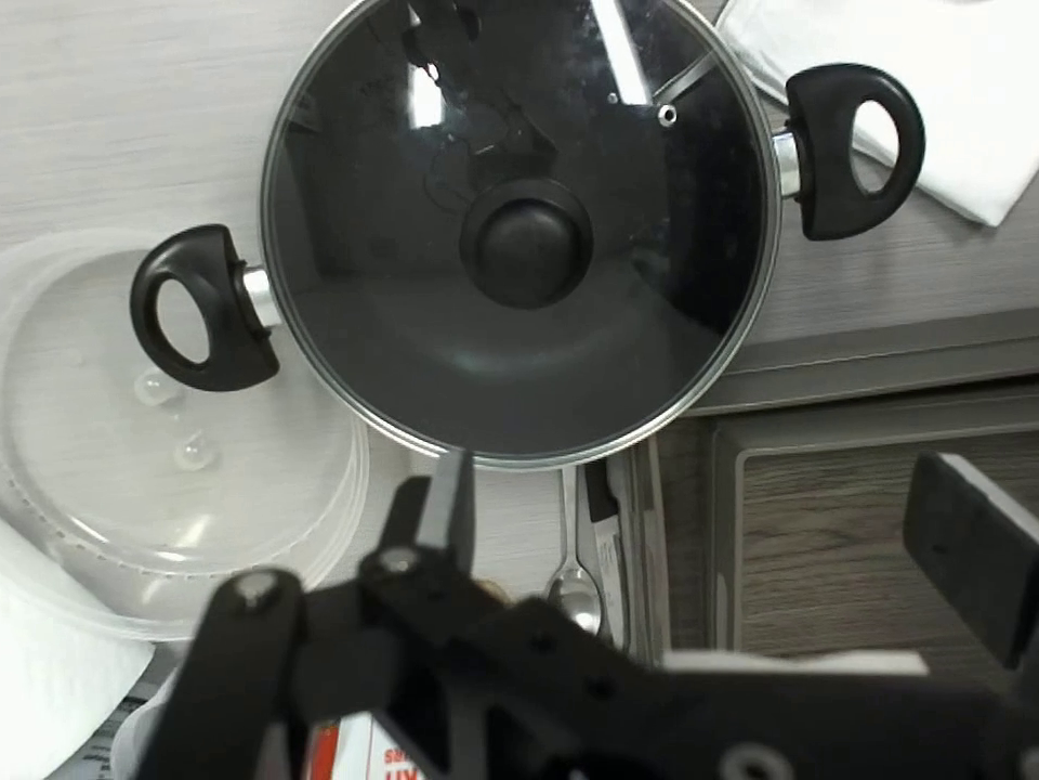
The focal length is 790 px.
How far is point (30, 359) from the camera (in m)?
0.491
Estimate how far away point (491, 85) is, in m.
0.352
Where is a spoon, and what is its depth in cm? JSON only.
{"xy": [574, 575], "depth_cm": 56.8}
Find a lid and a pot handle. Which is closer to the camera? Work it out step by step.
Lid: pixel (521, 209), depth ≈ 33.4 cm
Pot handle: pixel (194, 261), depth ≈ 37.8 cm
Compare the depths: 33.4 < 37.8
Closer: lid
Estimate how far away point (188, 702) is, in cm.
9.0
